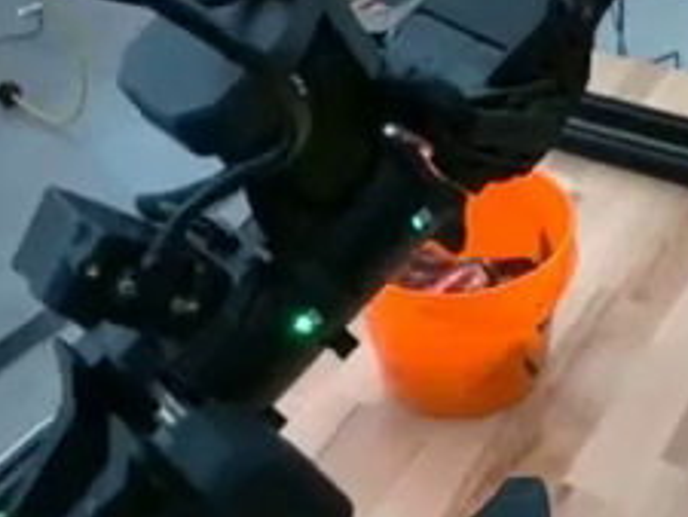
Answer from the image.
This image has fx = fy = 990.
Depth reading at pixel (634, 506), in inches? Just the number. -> 21.5
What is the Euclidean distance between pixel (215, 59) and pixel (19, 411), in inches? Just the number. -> 67.9
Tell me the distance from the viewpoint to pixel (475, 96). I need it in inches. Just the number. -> 14.6
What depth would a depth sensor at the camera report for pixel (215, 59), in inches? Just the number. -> 13.1
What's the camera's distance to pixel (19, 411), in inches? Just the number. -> 76.1
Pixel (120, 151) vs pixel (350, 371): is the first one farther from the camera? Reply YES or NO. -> YES
